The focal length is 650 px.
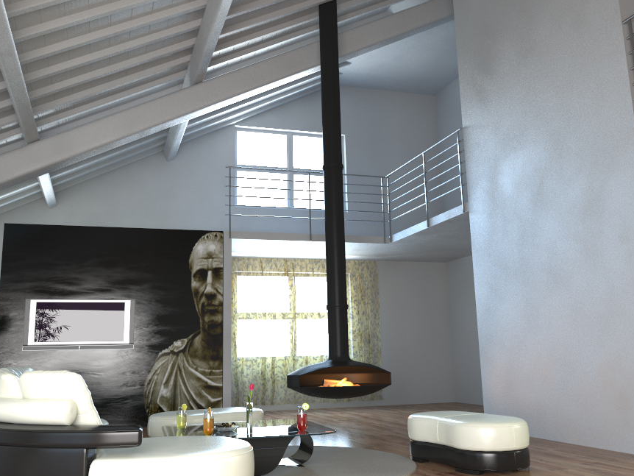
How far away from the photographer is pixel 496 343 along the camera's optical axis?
719 cm

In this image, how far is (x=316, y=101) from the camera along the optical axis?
1189 centimetres

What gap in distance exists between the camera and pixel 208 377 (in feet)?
28.8

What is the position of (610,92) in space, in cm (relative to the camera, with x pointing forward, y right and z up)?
(567, 254, 126)

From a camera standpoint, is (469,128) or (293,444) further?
(469,128)

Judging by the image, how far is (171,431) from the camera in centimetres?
487

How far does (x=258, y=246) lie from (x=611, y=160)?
5.50 meters

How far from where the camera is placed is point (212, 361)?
883 centimetres

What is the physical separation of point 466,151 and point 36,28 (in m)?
4.91

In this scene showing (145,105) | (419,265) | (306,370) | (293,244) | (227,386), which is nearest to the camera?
(306,370)

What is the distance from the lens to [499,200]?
23.7ft

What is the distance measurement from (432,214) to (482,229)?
4.72m

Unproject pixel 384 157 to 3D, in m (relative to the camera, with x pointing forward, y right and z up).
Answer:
(12.12, 1.25, 1.51)

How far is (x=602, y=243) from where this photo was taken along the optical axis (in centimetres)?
571

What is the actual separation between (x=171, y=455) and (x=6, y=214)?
7.99 m

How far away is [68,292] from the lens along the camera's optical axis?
8.42 meters

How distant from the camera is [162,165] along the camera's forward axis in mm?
10787

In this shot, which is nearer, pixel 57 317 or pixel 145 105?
pixel 145 105

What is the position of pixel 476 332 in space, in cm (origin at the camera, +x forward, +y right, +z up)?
(1107, 269, -158)

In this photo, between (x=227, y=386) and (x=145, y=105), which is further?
(x=227, y=386)

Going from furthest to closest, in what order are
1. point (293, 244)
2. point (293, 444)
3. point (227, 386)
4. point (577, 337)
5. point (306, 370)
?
point (293, 244) > point (227, 386) > point (306, 370) > point (293, 444) > point (577, 337)

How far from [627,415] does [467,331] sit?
5946mm

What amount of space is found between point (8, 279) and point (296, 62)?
4.57 m
